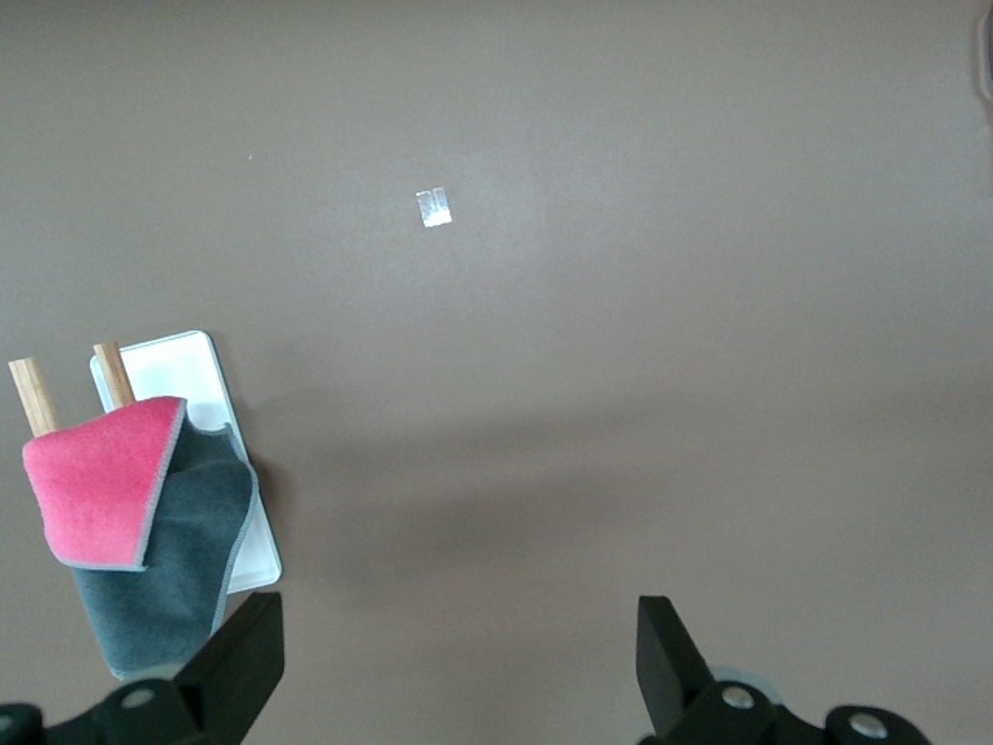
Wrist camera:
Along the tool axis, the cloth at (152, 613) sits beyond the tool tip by 262 mm.
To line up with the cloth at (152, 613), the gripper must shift left.
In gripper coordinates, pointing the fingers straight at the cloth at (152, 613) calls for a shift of 246 mm to the left and 134 mm down.
